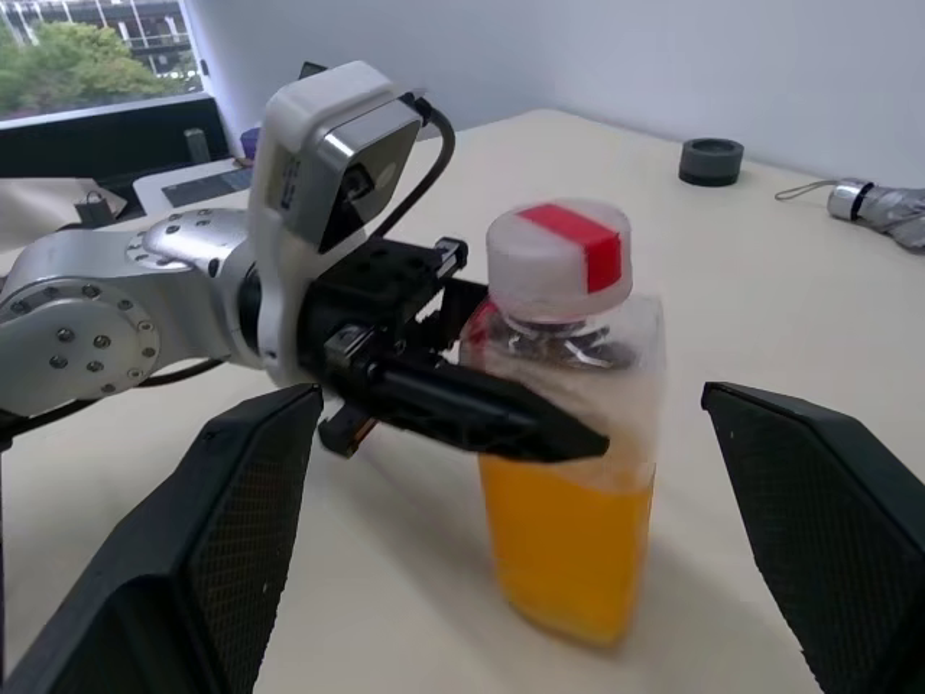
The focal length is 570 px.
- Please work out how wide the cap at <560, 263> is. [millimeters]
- 35 millimeters
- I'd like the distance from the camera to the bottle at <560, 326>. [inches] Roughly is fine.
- 6 inches
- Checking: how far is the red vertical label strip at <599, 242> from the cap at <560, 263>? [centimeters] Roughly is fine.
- 1 centimeter
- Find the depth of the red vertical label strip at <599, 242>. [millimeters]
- 137 millimeters
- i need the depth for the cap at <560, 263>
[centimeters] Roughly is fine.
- 14 centimeters
